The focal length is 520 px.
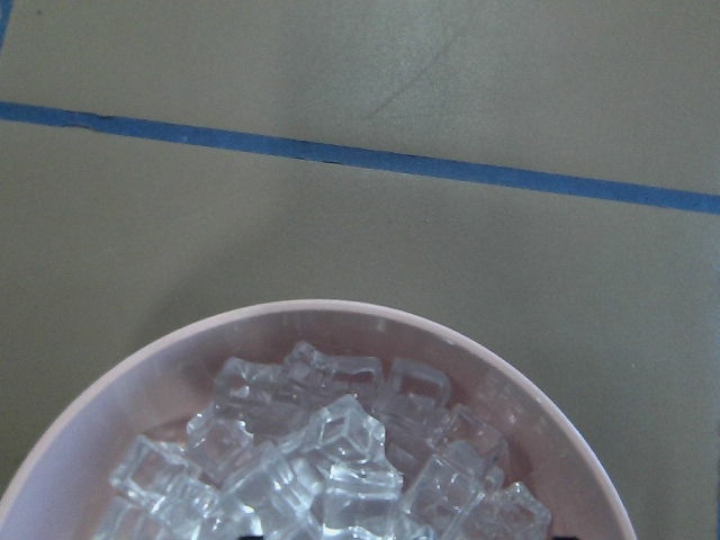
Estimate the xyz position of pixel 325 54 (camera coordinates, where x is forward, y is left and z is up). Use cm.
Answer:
(27.8, 1.9, 11.4)

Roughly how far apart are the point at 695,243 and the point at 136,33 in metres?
0.313

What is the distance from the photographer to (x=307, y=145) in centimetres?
27.1

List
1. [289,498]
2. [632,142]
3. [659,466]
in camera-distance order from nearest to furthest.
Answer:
[289,498]
[659,466]
[632,142]

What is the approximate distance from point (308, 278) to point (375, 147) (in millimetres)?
76

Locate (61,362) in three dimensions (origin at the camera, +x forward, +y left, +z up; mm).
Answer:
(258, 149, -47)

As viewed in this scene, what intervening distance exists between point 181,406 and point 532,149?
0.686 ft

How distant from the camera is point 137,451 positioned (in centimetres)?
20.2

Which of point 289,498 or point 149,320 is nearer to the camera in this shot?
point 289,498

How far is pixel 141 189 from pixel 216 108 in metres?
0.058

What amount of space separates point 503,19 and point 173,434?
0.861 ft

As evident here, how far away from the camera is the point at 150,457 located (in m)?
0.203

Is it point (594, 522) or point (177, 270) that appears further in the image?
point (177, 270)

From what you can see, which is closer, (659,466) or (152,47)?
(659,466)

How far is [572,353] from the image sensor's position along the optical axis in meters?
0.257

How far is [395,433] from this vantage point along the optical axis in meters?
0.199

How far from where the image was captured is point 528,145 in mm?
271

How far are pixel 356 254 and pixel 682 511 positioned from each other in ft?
0.654

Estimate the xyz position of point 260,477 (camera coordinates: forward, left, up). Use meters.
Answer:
(0.193, 0.037, -0.078)

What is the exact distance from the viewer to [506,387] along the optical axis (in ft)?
0.548

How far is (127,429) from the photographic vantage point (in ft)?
0.634

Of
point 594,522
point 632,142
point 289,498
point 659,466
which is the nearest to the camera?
point 594,522

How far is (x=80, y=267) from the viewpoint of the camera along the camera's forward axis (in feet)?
0.866
